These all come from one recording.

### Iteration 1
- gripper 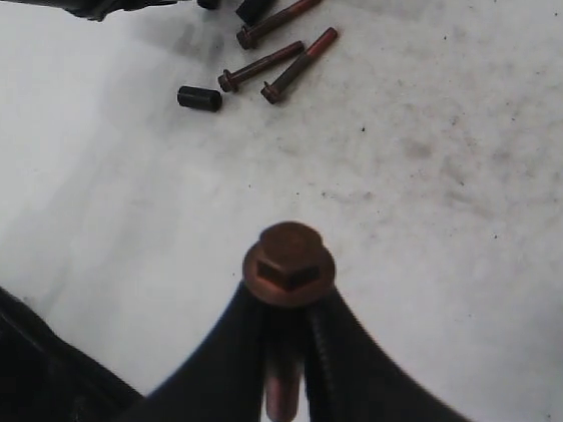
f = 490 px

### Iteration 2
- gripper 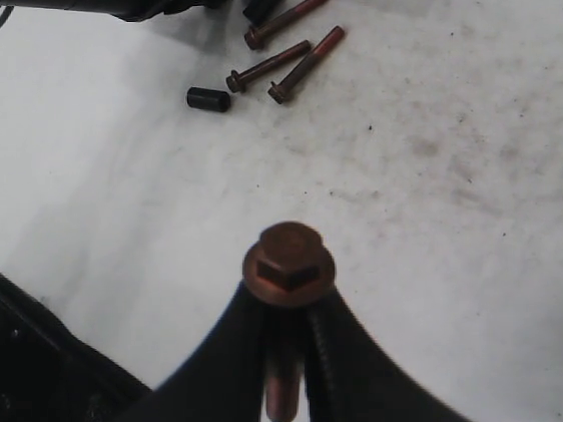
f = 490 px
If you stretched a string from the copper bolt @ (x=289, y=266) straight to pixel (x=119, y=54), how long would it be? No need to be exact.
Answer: approx. 43cm
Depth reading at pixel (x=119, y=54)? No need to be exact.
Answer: approx. 47cm
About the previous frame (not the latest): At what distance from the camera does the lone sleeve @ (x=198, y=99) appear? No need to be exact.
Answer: approx. 40cm
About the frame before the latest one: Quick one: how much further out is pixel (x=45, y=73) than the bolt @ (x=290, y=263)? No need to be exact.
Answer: approx. 39cm
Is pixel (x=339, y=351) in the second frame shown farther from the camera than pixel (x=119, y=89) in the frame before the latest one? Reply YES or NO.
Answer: NO
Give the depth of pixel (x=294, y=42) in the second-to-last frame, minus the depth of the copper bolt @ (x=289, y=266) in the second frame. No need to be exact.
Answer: 28cm
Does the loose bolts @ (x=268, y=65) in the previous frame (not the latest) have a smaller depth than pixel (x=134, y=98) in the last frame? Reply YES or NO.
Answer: YES
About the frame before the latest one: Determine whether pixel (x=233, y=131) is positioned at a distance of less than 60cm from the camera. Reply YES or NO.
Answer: YES
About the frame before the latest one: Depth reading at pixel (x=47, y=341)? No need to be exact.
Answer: approx. 44cm
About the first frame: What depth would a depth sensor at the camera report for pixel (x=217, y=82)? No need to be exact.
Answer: approx. 41cm
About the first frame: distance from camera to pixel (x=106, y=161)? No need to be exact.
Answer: approx. 45cm
